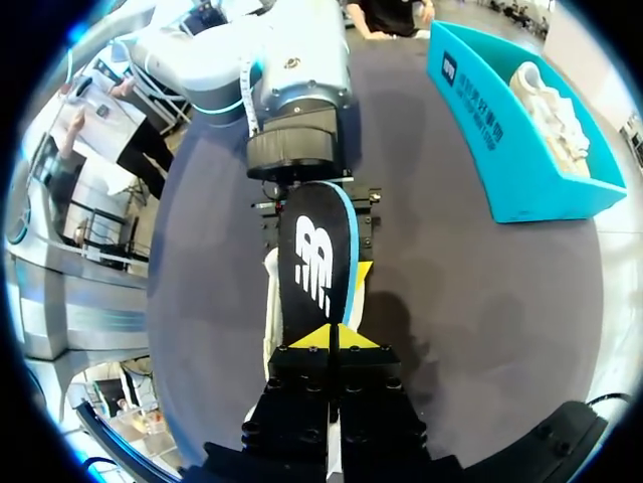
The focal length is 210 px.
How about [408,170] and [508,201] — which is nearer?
[508,201]

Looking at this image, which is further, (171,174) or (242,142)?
(171,174)

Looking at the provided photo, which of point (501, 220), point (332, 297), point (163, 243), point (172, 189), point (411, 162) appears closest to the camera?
point (332, 297)

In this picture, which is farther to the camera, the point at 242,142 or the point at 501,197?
the point at 242,142

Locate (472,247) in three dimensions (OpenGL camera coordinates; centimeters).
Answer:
(17.5, 0.1, -23.0)

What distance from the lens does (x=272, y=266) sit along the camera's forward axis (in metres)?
0.155

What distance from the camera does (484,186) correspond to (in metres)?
0.239

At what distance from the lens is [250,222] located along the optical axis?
0.969 ft

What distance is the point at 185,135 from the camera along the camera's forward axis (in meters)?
0.417

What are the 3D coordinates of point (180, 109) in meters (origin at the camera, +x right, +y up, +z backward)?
(-1.982, 1.763, -1.703)

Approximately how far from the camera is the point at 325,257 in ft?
0.370

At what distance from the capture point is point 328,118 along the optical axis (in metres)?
0.156

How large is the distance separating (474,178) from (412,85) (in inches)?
9.30

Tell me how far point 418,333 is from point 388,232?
0.128 metres

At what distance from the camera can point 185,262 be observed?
30.8 cm

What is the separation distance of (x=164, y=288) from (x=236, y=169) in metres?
0.271

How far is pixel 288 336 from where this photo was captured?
0.133 meters

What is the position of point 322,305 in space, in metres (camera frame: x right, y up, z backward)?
(-0.008, -0.033, -0.117)

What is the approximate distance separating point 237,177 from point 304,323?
0.982ft

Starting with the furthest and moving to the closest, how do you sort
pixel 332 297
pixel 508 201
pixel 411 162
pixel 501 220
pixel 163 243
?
1. pixel 163 243
2. pixel 411 162
3. pixel 501 220
4. pixel 508 201
5. pixel 332 297

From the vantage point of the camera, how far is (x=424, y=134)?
0.909ft

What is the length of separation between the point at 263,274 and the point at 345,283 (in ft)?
0.642

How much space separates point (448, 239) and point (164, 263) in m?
0.494
